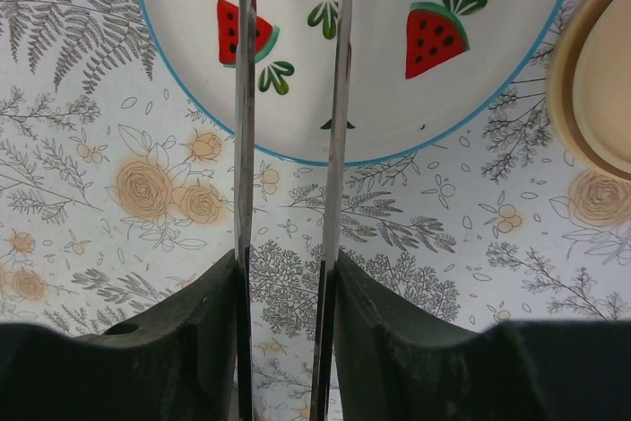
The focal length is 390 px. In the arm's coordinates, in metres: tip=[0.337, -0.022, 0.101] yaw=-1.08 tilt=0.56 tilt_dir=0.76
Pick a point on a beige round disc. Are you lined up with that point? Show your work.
Beige round disc: pixel (612, 80)
Where the gripper would land: (314, 187)
Error right in the picture ~ 0.145 m
Error up in the picture ~ 0.064 m
Picture right, in the arm's axes = (cos(yaw), sin(yaw)) = (cos(-1.08), sin(-1.08)) = (0.471, -0.882)
Picture up, in the arm's axes = (-sin(yaw), cos(yaw)) = (0.882, 0.471)
Move = error right * picture right + error up * picture up = 0.145 * (0.471, -0.882) + 0.064 * (0.882, 0.471) = (0.125, -0.098) m
Target = tip + move = (0.337, -0.022) + (0.125, -0.098) = (0.462, -0.120) m
Distance to move = sqrt(0.125**2 + (-0.098)**2) = 0.159 m
Lined up (within 0.02 m)? 0.159 >= 0.02, so no
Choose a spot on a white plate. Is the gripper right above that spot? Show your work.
White plate: pixel (370, 115)
Where the gripper would land: (314, 187)
Error right in the picture ~ 0.031 m
Error up in the picture ~ 0.046 m
Picture right, in the arm's axes = (cos(yaw), sin(yaw)) = (cos(-1.08), sin(-1.08)) = (0.471, -0.882)
Picture up, in the arm's axes = (-sin(yaw), cos(yaw)) = (0.882, 0.471)
Move = error right * picture right + error up * picture up = 0.031 * (0.471, -0.882) + 0.046 * (0.882, 0.471) = (0.055, -0.006) m
Target = tip + move = (0.337, -0.022) + (0.055, -0.006) = (0.392, -0.028) m
Distance to move = sqrt(0.055**2 + (-0.006)**2) = 0.055 m
Lined up (within 0.02 m)? 0.055 >= 0.02, so no
